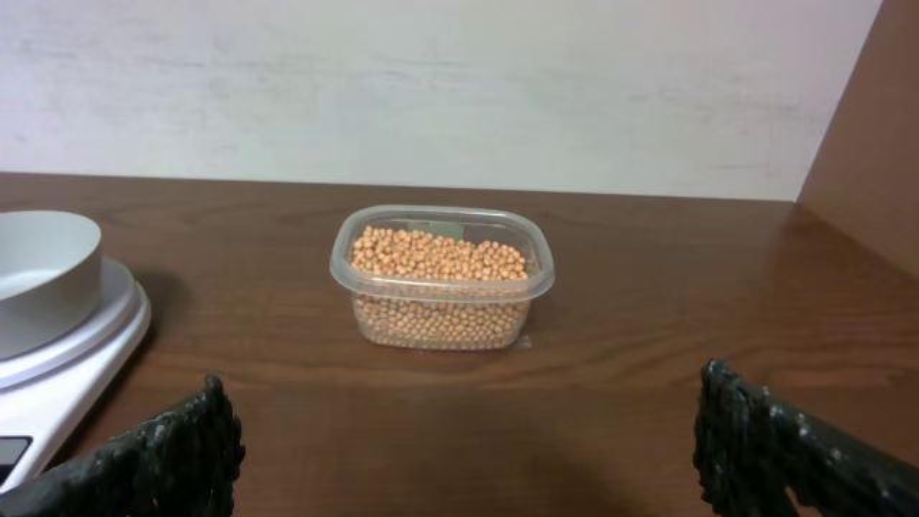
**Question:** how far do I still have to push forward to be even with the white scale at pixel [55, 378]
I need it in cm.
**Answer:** 14.5 cm

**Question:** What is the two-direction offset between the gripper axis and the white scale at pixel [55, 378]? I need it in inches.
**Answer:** 9.4 in to the left / 4.3 in down

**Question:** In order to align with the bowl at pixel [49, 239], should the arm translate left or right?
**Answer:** left

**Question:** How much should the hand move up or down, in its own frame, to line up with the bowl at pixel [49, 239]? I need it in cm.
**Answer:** 5.1 cm down

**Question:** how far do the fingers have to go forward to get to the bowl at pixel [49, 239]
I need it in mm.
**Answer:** 223 mm

